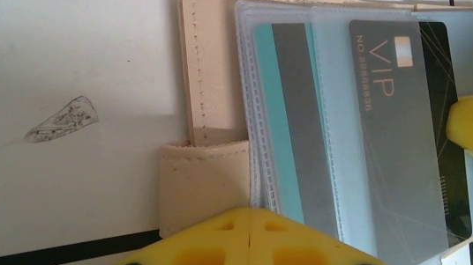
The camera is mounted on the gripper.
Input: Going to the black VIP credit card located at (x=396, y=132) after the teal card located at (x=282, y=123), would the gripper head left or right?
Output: Right
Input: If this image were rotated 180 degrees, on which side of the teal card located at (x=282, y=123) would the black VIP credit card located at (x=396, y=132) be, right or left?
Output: Left
